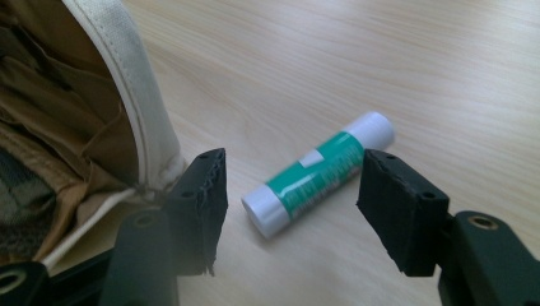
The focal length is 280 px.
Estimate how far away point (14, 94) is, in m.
0.22
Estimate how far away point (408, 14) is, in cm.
26.8
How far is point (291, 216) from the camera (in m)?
0.14
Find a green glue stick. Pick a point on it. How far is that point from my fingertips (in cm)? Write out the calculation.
Where the fingertips would meet: at (291, 168), depth ≈ 11.2 cm
Green glue stick: at (278, 200), depth ≈ 14.1 cm
Forward = object depth - fingertip depth = 14.1 - 11.2 = 2.9 cm
Right of the fingertips ≈ -0.4 cm
Down from the fingertips ≈ 1.8 cm
Straight-line distance = √(forward² + right² + down²) = √(2.9² + (-0.4)² + 1.8²) = 3.4 cm
